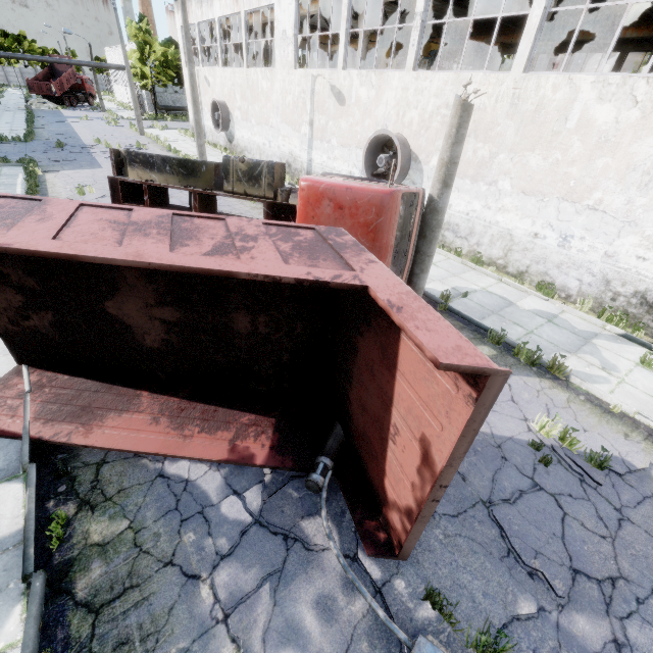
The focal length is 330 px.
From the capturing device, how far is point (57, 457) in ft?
15.2

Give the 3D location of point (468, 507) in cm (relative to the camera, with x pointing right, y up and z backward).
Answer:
(197, -251, -452)

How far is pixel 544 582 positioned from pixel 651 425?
414 centimetres

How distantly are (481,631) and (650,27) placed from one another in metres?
27.3

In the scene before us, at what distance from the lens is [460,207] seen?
1170 cm

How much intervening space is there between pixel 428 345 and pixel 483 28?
114 ft

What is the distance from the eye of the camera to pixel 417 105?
39.1 feet

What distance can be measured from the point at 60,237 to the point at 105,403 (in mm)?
3094

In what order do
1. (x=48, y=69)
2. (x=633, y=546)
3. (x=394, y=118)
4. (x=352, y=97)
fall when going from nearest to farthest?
(x=633, y=546), (x=394, y=118), (x=352, y=97), (x=48, y=69)

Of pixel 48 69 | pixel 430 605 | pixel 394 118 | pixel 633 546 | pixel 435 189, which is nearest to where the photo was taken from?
pixel 430 605

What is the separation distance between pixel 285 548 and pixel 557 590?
319 centimetres

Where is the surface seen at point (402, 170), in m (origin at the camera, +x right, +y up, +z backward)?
(2.98, 6.10, -12.80)

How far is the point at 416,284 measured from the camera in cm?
848

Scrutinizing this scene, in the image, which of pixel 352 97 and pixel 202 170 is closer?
pixel 202 170

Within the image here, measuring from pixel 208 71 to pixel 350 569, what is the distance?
32.1 meters

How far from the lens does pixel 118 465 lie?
4613mm

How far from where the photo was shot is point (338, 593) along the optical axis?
143 inches

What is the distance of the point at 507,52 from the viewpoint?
80.3 feet

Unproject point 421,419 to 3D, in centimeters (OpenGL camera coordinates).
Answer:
(86, -84, -296)

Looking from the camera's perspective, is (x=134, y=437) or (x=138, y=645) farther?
(x=134, y=437)

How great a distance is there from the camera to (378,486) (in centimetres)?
408

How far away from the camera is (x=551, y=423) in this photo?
5.51 meters

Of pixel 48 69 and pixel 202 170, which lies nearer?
pixel 202 170
